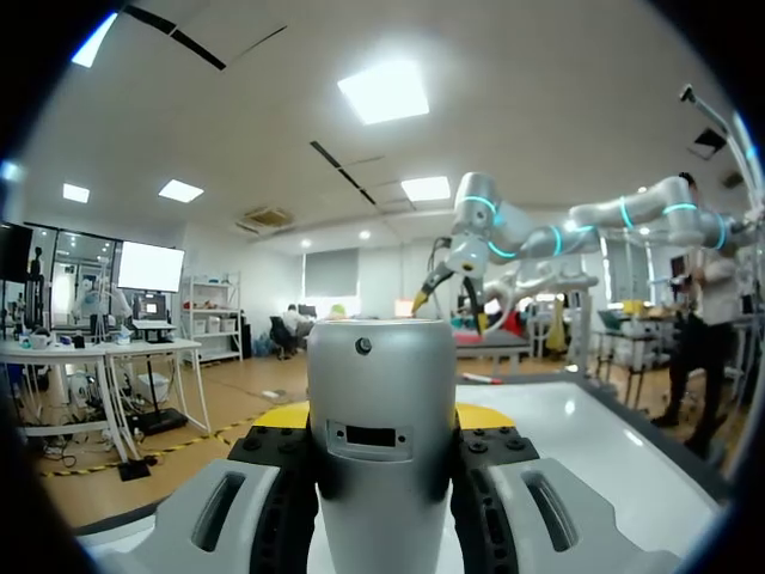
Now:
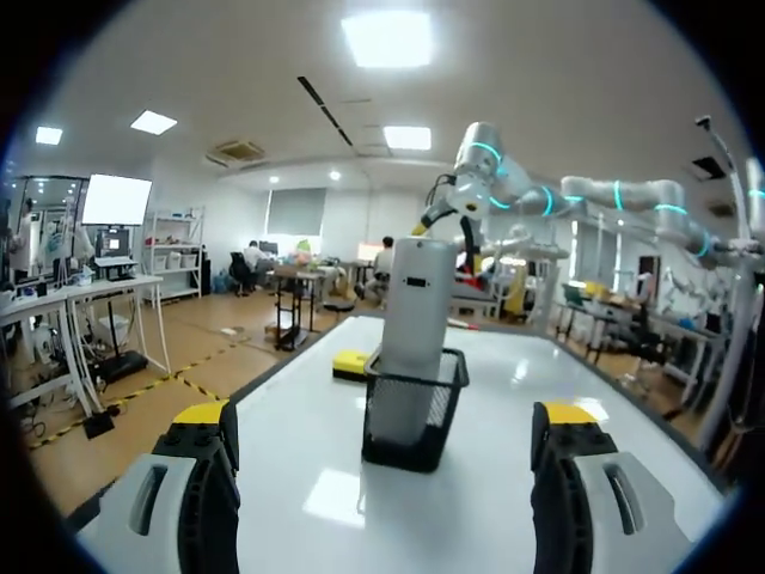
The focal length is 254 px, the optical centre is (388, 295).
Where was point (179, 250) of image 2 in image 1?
[218, 315]
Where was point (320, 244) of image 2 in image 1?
[359, 304]
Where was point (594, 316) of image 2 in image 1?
[632, 338]
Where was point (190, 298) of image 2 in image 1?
[231, 361]
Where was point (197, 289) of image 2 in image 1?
[238, 353]
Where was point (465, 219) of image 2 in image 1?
[467, 279]
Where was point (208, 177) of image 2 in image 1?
[241, 243]
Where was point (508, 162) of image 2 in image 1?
[506, 208]
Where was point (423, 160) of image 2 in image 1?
[446, 210]
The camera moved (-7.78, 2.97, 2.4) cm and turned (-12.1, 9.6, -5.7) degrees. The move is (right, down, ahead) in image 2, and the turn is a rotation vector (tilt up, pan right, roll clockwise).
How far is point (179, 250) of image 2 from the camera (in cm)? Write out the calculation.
Same point in image 1: (218, 315)
Lens distortion: too large to triangulate
Depth by eye ~ 339.7 cm
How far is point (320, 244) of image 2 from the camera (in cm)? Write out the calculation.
Same point in image 1: (359, 304)
Lens distortion: small
Without the rotation = (359, 304) rotated by (12.1, -9.6, 5.7) degrees = (316, 244)
Parallax in x = 316 - 320 = -4 px, too small to triangulate
Depth by eye ~ 493.6 cm
